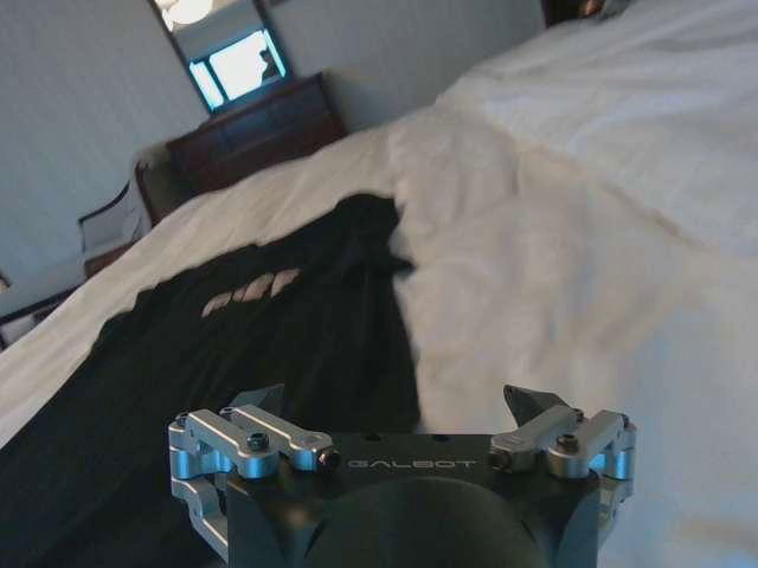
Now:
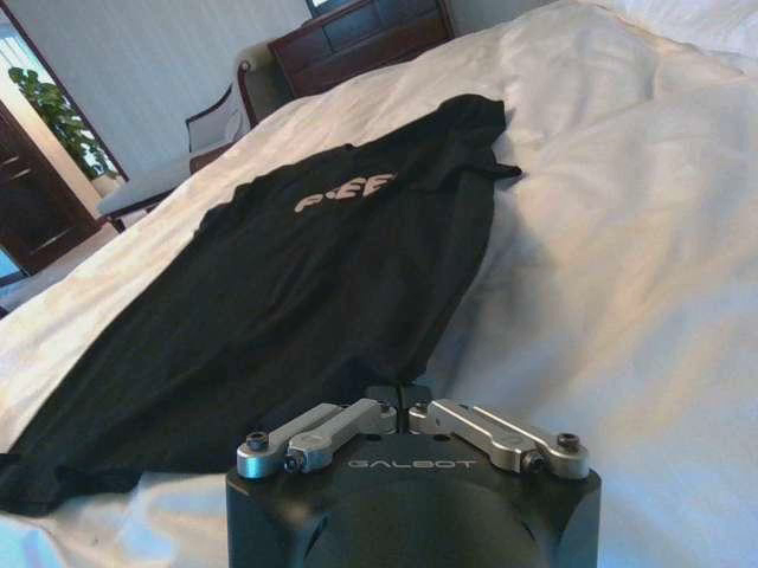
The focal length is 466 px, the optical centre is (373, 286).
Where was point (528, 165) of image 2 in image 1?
[421, 257]
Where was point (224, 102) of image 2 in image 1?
[120, 200]
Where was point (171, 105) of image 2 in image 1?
[61, 205]
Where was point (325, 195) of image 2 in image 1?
[232, 296]
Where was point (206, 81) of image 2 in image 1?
[101, 180]
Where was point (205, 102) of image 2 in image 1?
[100, 200]
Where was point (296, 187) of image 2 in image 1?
[202, 289]
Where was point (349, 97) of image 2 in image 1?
[252, 192]
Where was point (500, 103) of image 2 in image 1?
[391, 200]
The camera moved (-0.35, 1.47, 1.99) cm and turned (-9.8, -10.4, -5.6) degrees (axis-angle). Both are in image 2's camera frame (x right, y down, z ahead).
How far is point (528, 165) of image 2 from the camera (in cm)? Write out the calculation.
Same point in image 1: (421, 257)
Lens distortion: small
Without the rotation = (421, 257) rotated by (9.8, 10.4, 5.6) degrees = (518, 182)
Parallax in y = 182 − 165 = 17 px
Pixels from centre = 182 − 286 = -104 px
Depth = (focal length × move down − pixels from centre × move ahead) / parallax = (466 × 1.47 − (-104) × 1.99) / 17 = (685.02 − (-206.96)) / 17 = 891.98 / 17 = 52.5 cm
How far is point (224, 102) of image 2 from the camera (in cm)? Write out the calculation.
Same point in image 1: (120, 200)
Lens distortion: small
Without the rotation = (120, 200) rotated by (9.8, 10.4, 5.6) degrees = (224, 104)
Parallax in y = 104 − 102 = 2 px, too small to triangulate
Depth ≈ 371.9 cm
